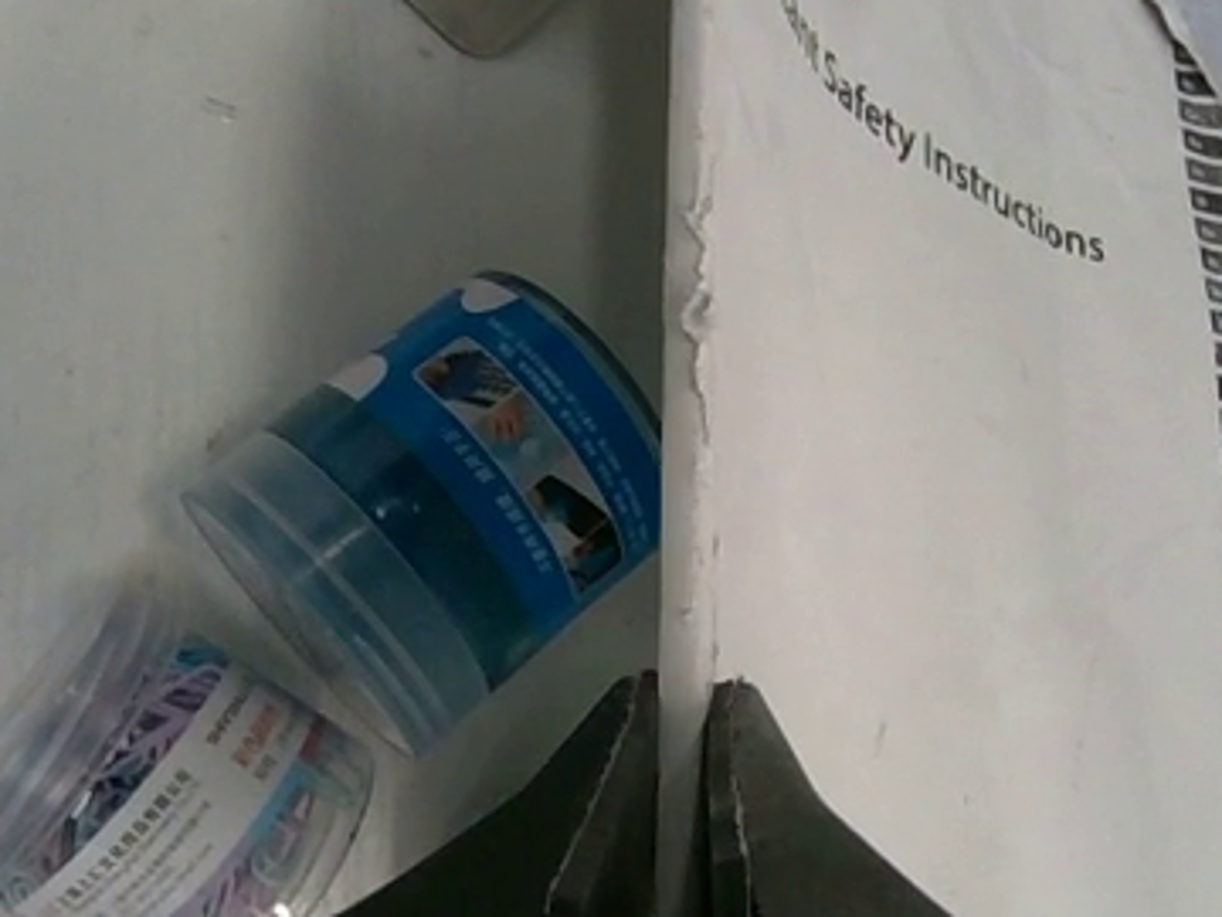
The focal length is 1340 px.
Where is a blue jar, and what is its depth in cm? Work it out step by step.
Location: (449, 497)
Opposite edges: (340, 370), (562, 626)
Span in pixels = sqrt((562 - 340)^2 + (626 - 370)^2) = 339 px
Real span ≈ 6.0 cm
Distance = focal length * real span / span in pixels = 1340 * 6.0 / 339 = 23.7 cm
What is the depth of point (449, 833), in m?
0.289
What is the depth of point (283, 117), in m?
0.270
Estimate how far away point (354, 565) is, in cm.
21.9
